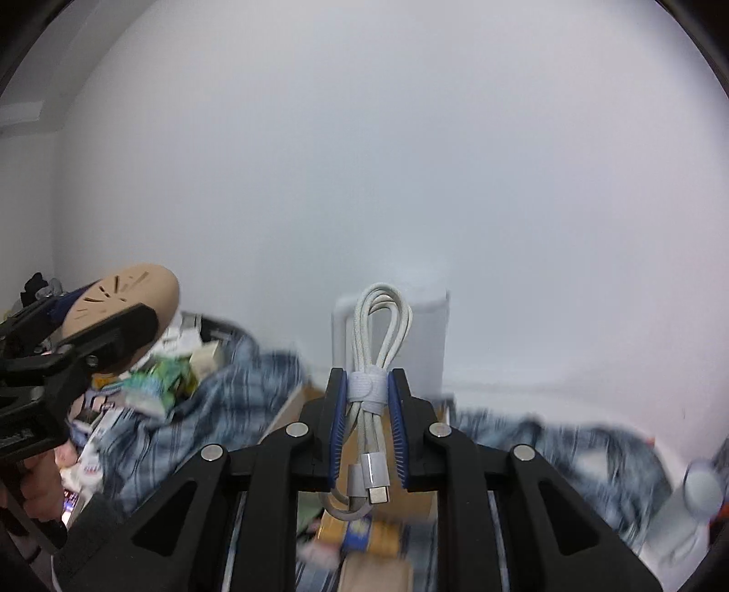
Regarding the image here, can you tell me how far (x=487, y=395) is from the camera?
507 mm

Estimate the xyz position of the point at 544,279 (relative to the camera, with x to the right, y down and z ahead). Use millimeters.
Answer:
(334, -45, 439)

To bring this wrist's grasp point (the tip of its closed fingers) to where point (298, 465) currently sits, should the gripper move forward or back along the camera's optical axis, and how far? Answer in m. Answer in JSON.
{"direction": "back", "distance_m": 0.063}

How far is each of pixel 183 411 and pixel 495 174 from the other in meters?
0.695

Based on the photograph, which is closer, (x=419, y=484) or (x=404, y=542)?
(x=419, y=484)

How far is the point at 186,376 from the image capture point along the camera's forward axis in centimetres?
46.1

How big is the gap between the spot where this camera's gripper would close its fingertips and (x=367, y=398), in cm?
1.4

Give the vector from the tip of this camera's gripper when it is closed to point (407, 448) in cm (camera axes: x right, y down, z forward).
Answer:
(1.2, 0.5, -5.6)

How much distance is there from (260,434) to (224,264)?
1.379 feet

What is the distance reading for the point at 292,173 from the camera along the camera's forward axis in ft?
1.654

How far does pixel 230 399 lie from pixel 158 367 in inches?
6.37

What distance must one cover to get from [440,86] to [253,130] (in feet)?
1.295

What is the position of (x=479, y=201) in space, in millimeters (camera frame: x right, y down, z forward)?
(201, -178, 434)

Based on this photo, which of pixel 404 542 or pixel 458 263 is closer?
pixel 404 542

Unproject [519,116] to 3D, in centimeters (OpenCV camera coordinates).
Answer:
(27.7, -33.3, 35.6)

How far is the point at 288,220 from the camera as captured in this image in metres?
0.538

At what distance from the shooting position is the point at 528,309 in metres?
0.465

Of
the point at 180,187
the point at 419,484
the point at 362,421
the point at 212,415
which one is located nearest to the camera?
the point at 419,484

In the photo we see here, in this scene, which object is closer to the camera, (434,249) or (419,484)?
(419,484)

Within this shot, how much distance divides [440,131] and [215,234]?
0.541 metres

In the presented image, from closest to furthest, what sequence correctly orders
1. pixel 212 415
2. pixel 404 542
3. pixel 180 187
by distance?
1. pixel 404 542
2. pixel 212 415
3. pixel 180 187

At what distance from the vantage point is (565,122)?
328 millimetres

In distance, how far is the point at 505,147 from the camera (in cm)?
38.7

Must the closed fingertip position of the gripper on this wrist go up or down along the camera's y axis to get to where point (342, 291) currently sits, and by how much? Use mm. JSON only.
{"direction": "up", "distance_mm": 62}

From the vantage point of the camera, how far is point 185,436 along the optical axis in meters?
0.348

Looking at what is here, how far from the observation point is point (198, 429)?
0.357 meters

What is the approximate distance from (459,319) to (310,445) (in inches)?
18.89
